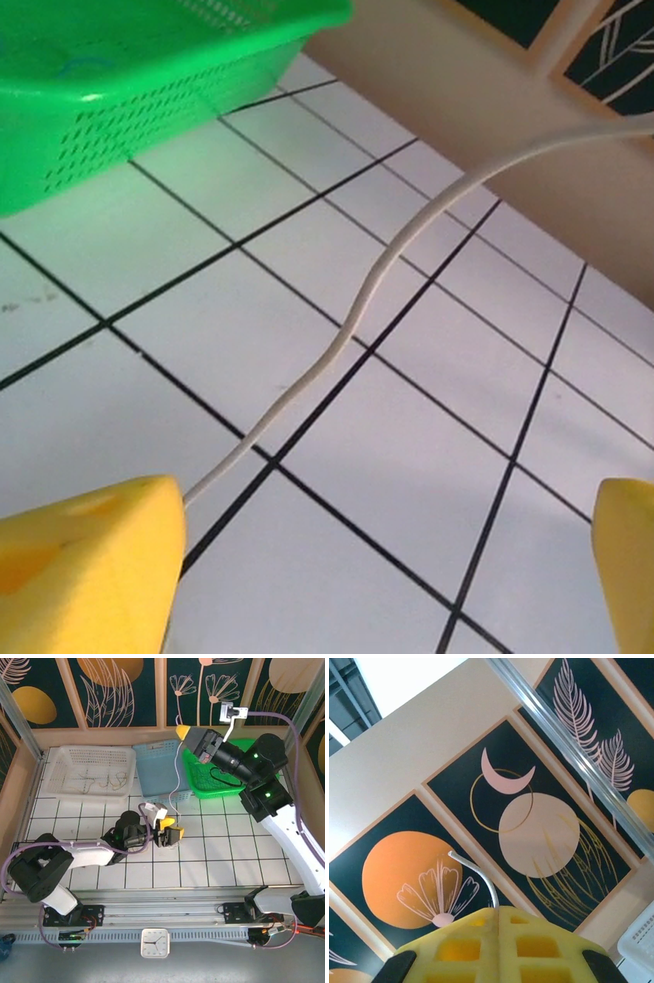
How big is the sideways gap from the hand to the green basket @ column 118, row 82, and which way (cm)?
10.7 centimetres to the left
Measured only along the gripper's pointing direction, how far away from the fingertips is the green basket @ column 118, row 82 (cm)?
18.6 centimetres
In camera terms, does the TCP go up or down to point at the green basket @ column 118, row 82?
up
